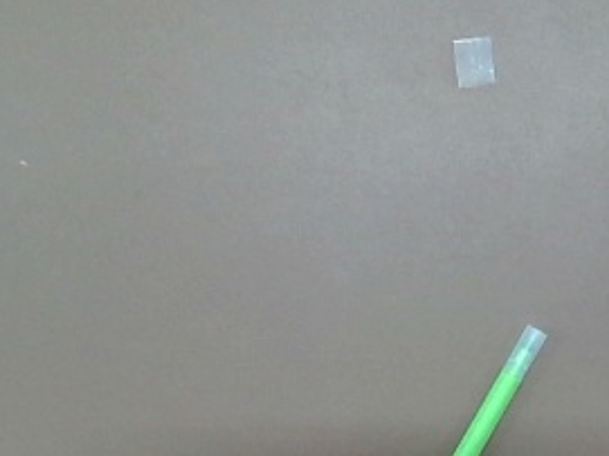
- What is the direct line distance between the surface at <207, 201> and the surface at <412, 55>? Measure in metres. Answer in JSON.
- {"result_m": 0.163}
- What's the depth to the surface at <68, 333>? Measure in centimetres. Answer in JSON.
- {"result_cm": 61.3}
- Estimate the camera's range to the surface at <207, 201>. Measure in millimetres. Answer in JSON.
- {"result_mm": 597}
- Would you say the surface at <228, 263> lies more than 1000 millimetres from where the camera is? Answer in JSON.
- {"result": false}
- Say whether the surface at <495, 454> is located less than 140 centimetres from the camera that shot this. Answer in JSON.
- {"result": true}
